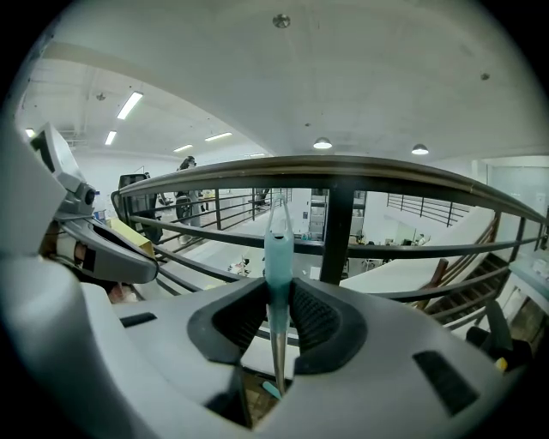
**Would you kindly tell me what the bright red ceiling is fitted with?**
The ceiling is white, with lights fitted.

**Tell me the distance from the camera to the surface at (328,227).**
Approx. 31.1 cm.

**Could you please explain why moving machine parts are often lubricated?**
Lubrication reduces friction and wear between the moving parts.

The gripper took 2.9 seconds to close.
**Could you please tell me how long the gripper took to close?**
2.9 seconds

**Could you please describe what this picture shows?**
A gripper with black ridged fingers holds a slim tool with a pale teal body in front of a dark railing, with a bright white indoor space beyond.

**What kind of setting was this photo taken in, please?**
An indoor upper level overlooking a workspace

